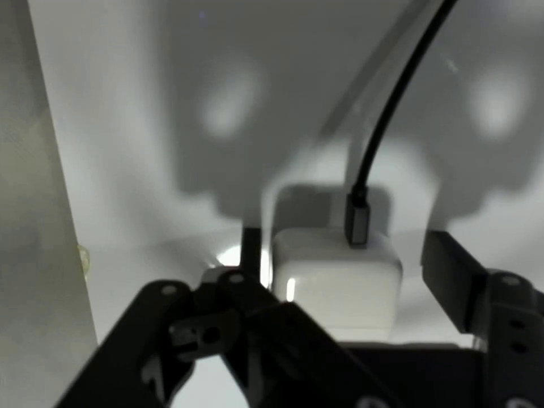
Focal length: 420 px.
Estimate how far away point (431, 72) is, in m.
0.145
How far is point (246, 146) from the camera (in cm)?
15.4
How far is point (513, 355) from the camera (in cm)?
8.4
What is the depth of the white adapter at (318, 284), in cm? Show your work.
Real size ≈ 4.2 cm
Endpoints: (272, 283), (400, 286)
Size in pixels = sqrt((400 - 272)^2 + (286 - 283)^2) = 128 px
Depth = focal length * real size / size in pixels = 420 * 4.2 / 128 = 13.8 cm
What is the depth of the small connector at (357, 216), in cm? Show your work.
Real size ≈ 1.9 cm
Endpoints: (357, 192), (357, 247)
Size in pixels = 247 - 192 = 55 px
Depth = focal length * real size / size in pixels = 420 * 1.9 / 55 = 14.5 cm
